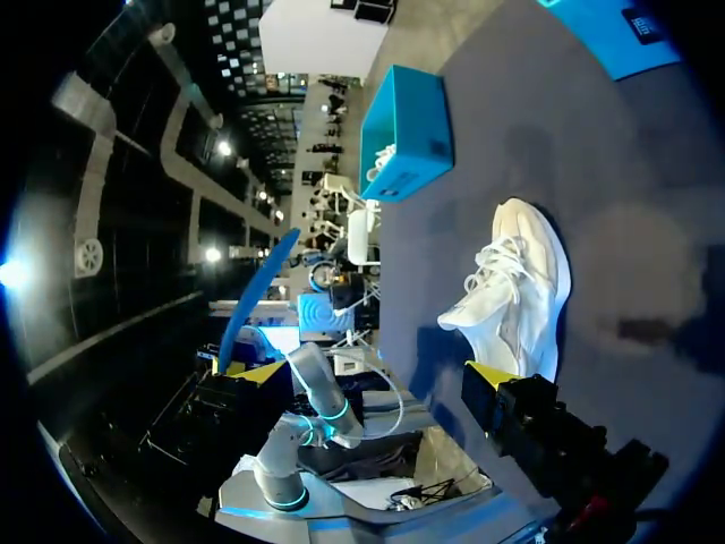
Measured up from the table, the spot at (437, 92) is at 18 millimetres.
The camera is 302 millimetres above the table.
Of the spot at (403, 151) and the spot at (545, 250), the spot at (545, 250) is lower.
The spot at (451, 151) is 0 millimetres above the table.
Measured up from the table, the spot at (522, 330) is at 91 millimetres.
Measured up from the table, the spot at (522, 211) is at 54 millimetres.
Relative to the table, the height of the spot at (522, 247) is 66 millimetres.
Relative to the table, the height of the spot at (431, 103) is 41 millimetres.
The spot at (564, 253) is 0 millimetres above the table.
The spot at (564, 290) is 18 millimetres above the table.
